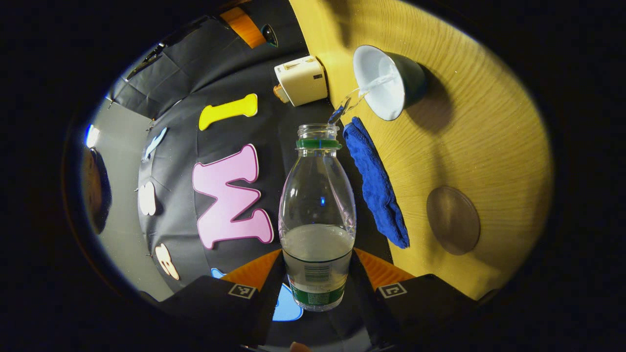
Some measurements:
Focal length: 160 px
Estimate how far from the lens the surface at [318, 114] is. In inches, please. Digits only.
21.8
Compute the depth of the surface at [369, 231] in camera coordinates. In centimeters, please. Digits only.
43.2
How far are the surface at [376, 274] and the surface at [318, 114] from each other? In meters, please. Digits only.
0.585
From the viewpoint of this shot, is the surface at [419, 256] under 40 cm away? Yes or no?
Yes.
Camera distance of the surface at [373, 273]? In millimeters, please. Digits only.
86
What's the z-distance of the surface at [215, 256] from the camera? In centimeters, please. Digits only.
40.5
